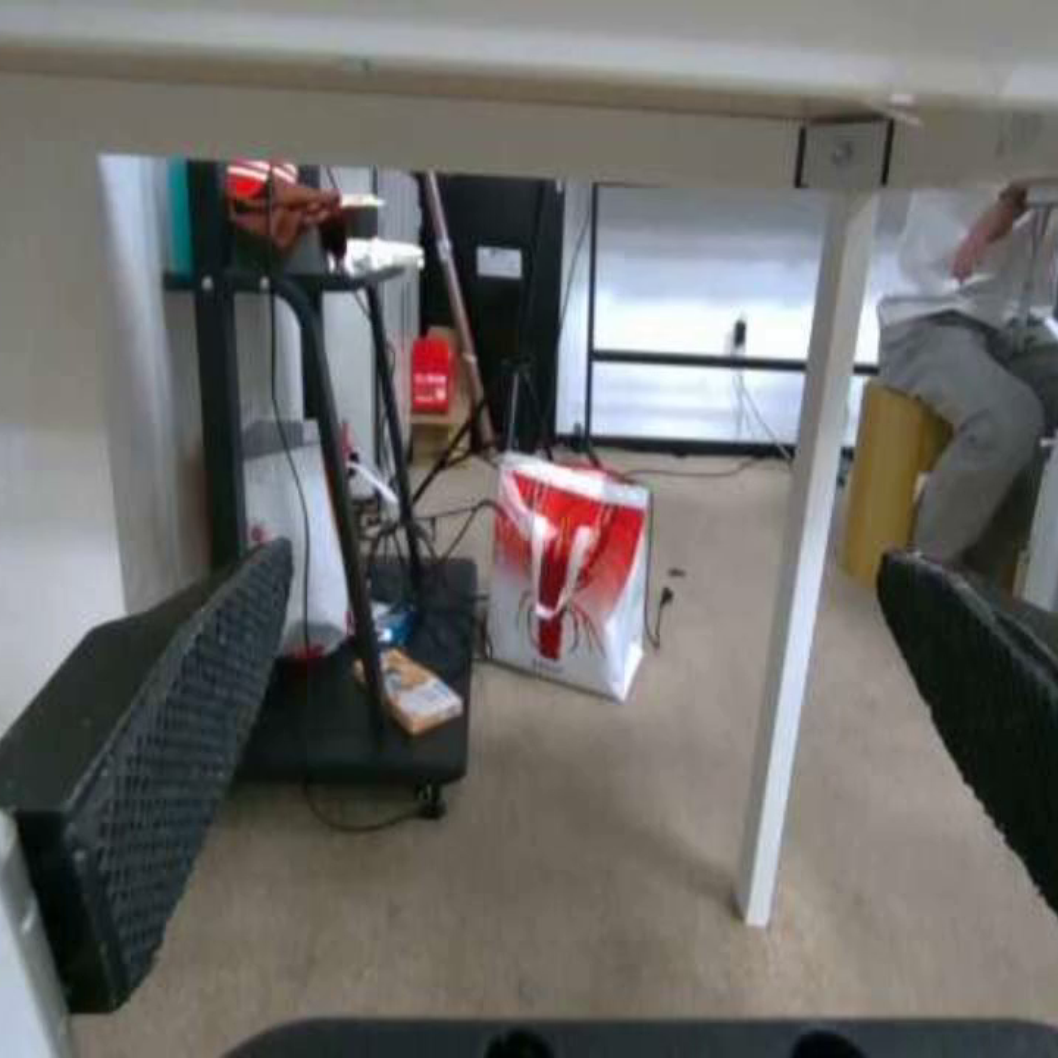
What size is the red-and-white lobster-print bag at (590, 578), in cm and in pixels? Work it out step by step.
Actual size ~ 28.5 cm
Edge pixels: (493, 571), (644, 583)
Size in pixels = sqrt((644 - 493)**2 + (583 - 571)**2) = 151 px
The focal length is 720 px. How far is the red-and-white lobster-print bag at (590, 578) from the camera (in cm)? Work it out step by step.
Depth = focal length * actual size / size in pixels = 720 * 28.5 / 151 = 135.9 cm
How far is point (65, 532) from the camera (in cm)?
85.4
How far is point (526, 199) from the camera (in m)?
2.603
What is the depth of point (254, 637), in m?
0.100
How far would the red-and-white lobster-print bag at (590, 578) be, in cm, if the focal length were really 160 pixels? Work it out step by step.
Depth = focal length * actual size / size in pixels = 160 * 28.5 / 151 = 30.2 cm
